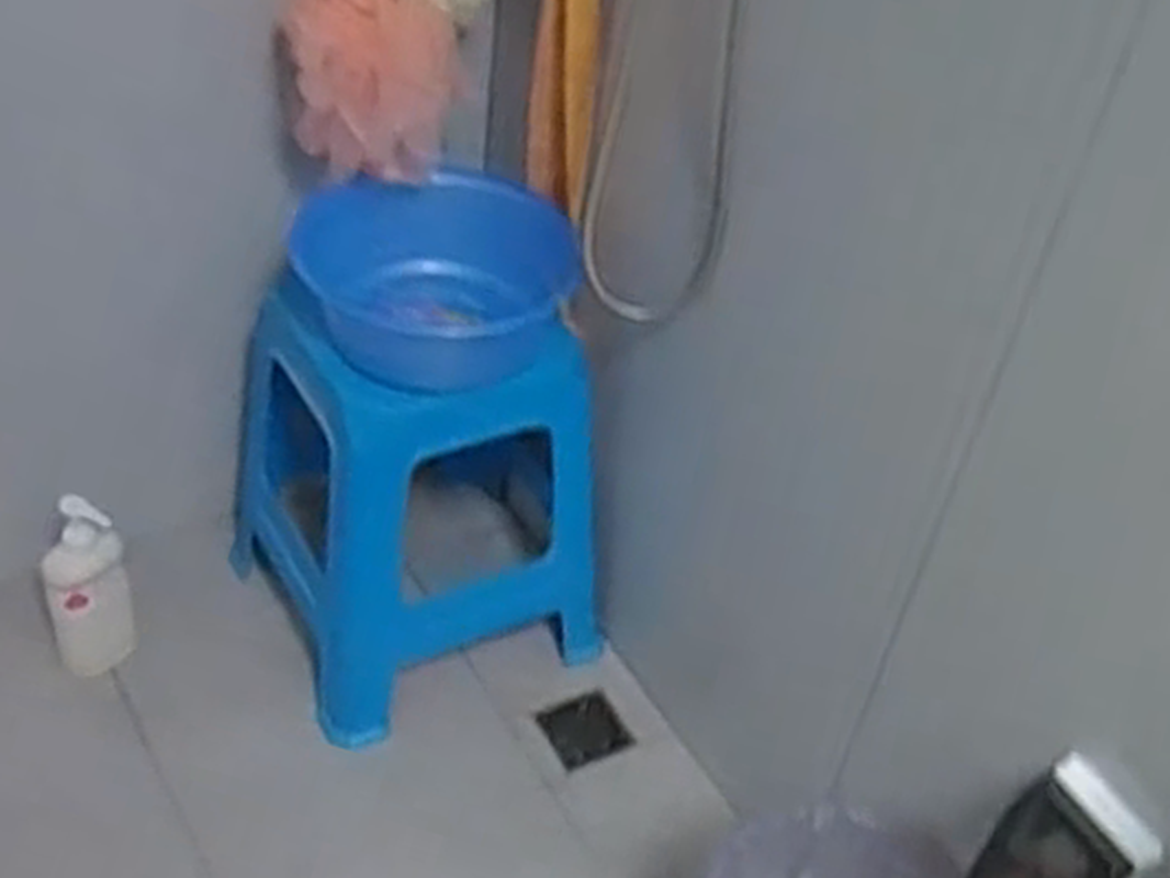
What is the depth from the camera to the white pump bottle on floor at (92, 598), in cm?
173.6
